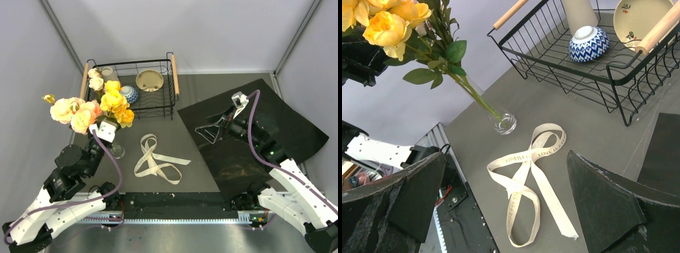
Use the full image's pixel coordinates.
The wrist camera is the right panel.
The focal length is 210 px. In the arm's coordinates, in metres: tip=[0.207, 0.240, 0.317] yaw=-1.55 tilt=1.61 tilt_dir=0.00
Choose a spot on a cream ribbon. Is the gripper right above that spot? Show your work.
Cream ribbon: pixel (526, 156)
Spot straight below the gripper: (594, 245)
Offset right in the picture ≈ -0.104 m
Offset up in the picture ≈ 0.207 m
Picture right, in the arm's axes = (cos(yaw), sin(yaw)) = (cos(-1.55), sin(-1.55)) = (0.021, -1.000)
Picture up, in the arm's axes = (-sin(yaw), cos(yaw)) = (1.000, 0.021)
Move = offset right × picture right + offset up × picture up = -0.104 × (0.021, -1.000) + 0.207 × (1.000, 0.021) = (0.205, 0.108) m
Target = tip + move = (0.207, 0.240) + (0.205, 0.108) = (0.412, 0.348) m
Distance to move = √(0.205² + 0.108²) = 0.232 m
Lined up (within 0.02 m)? 0.232 ≥ 0.02, so no
